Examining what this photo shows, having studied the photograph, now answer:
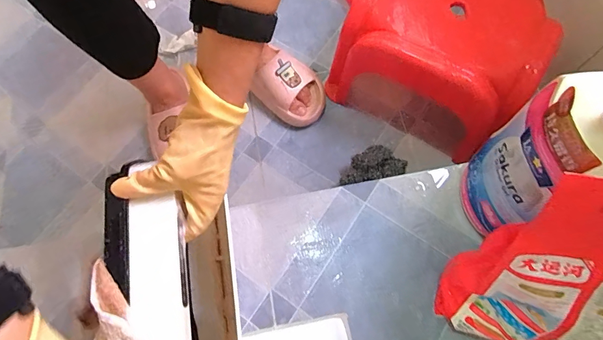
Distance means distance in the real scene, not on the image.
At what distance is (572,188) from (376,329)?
291 mm

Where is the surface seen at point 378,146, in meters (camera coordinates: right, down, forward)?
(0.148, -0.046, 0.716)

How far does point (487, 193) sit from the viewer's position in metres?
0.464

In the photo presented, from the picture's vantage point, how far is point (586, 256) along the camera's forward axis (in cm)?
33.6

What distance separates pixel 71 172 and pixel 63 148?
6.0cm

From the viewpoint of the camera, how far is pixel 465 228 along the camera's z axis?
53.1cm

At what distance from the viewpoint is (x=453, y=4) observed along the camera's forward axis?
600 mm

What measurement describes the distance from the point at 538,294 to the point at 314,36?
670 mm

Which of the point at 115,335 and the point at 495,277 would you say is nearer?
the point at 115,335

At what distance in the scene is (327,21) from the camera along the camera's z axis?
0.860 m

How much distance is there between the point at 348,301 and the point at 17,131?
0.741m

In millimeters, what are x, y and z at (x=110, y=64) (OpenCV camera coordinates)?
(-315, -176, 619)

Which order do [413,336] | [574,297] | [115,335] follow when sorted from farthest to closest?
1. [413,336]
2. [574,297]
3. [115,335]

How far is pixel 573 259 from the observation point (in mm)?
338

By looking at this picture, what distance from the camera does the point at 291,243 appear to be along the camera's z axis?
53.4cm

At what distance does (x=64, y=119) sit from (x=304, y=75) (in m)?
0.522

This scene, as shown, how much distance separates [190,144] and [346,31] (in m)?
0.434

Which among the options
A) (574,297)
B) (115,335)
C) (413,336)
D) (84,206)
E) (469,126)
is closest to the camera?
(115,335)

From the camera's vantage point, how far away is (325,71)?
0.810m

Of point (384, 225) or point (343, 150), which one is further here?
point (343, 150)

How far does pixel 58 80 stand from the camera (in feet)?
2.765

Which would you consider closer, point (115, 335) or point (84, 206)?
point (115, 335)

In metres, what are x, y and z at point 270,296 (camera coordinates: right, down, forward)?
(-0.040, 0.166, 0.513)
